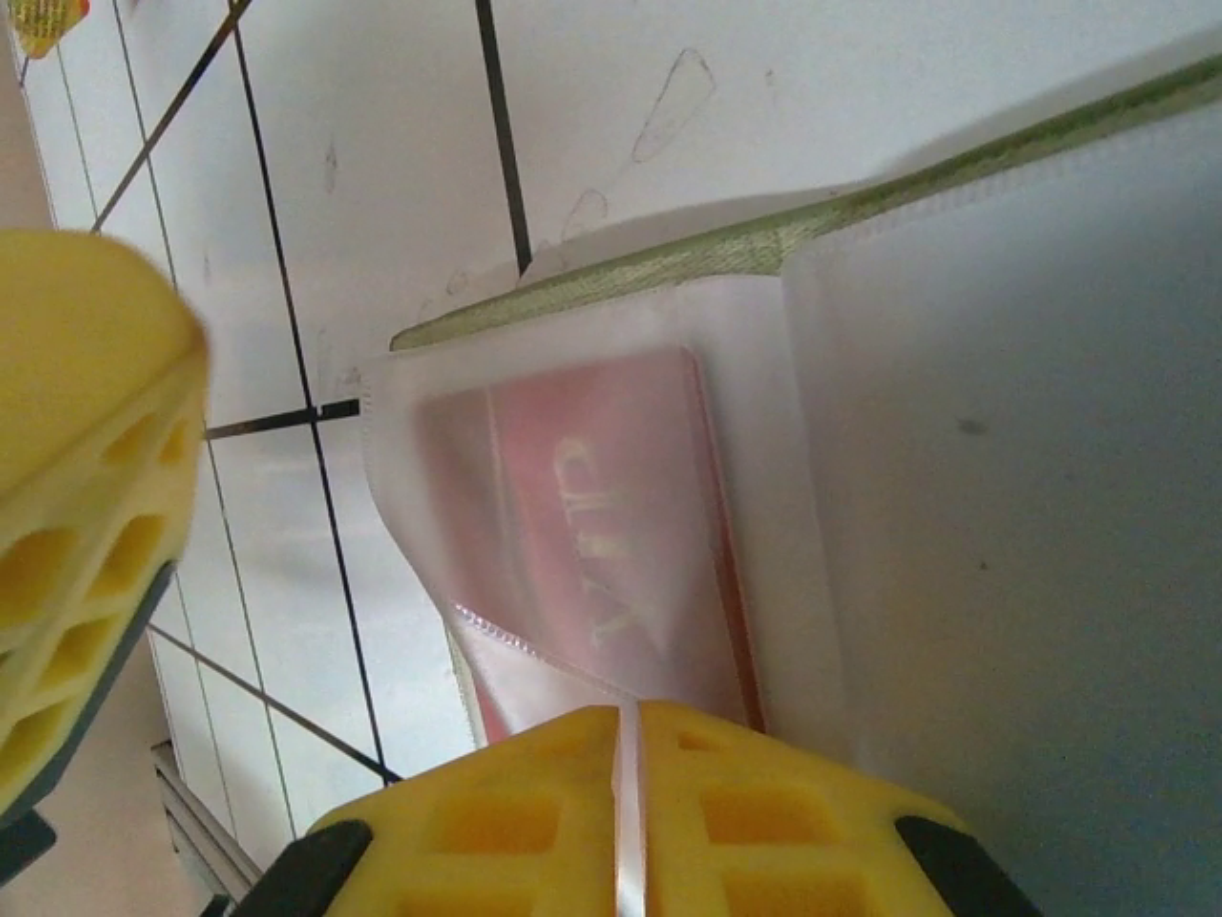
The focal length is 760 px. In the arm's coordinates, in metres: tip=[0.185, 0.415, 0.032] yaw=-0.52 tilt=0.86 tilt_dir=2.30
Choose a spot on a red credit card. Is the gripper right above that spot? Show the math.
Red credit card: at (592, 526)
Where the gripper would land: (690, 710)
Error right in the image ≈ -0.018 m
Error up in the image ≈ 0.022 m
Image right, in the arm's axes = (cos(yaw), sin(yaw)) = (cos(-0.52), sin(-0.52)) = (0.868, -0.497)
Image up, in the arm's axes = (-sin(yaw), cos(yaw)) = (0.497, 0.868)
Move = error right * image right + error up * image up = -0.018 * (0.868, -0.497) + 0.022 * (0.497, 0.868) = (-0.005, 0.028) m
New position = tip + move = (0.185, 0.415) + (-0.005, 0.028) = (0.180, 0.443) m
Distance to move = sqrt((-0.005)^2 + 0.028^2) = 0.028 m
Lined up (within 0.02 m)? 0.028 >= 0.02, so no
